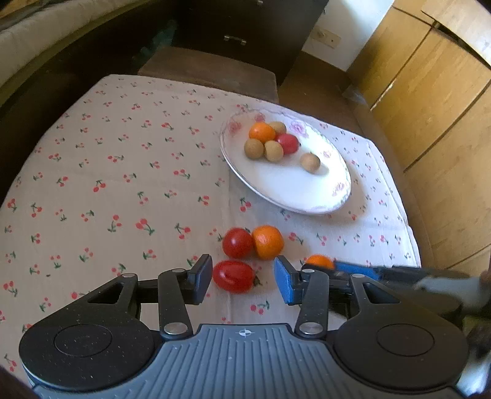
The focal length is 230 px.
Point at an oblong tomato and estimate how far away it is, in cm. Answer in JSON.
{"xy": [233, 276], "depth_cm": 18.3}
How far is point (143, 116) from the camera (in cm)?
28.0
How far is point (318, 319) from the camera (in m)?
0.065
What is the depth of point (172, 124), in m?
0.292
